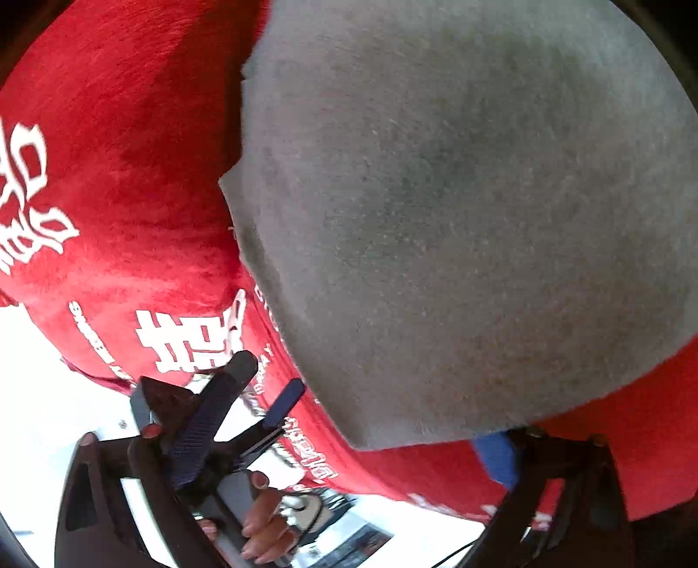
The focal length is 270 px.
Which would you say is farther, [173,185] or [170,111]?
[173,185]

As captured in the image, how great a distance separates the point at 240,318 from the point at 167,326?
7.32 inches

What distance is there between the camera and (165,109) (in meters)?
0.15

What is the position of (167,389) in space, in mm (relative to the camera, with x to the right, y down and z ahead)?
(-174, 91, 213)

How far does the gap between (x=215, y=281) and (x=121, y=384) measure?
56.7 cm

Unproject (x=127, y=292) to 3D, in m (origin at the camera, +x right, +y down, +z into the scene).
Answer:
(-0.369, -0.009, 0.351)

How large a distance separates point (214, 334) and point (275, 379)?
191 mm

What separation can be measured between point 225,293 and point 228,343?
24.7 centimetres

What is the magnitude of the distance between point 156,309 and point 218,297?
0.14 meters

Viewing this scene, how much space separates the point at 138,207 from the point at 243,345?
51.5 cm

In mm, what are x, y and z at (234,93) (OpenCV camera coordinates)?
(-105, -197, 189)

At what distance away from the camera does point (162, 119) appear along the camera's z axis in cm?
16.1

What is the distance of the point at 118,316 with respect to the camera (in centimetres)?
39.0

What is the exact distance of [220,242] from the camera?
1.164ft

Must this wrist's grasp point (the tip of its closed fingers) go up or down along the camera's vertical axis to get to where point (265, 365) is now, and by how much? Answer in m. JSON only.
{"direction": "down", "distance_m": 0.120}

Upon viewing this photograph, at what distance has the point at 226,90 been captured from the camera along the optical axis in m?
0.18

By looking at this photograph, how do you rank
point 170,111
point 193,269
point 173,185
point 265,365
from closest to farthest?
point 170,111, point 173,185, point 193,269, point 265,365

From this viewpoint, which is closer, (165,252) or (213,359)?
(165,252)

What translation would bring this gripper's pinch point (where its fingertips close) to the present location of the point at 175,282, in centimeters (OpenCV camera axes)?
(-27.7, -6.1, 25.0)

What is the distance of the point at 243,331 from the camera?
639mm

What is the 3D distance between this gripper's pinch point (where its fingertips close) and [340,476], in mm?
463

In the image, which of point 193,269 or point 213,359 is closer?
point 193,269

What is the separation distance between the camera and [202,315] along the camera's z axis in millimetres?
509

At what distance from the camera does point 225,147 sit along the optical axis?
23.6cm

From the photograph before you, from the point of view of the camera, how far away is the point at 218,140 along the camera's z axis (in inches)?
8.77

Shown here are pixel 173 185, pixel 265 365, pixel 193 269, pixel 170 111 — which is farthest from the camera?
pixel 265 365
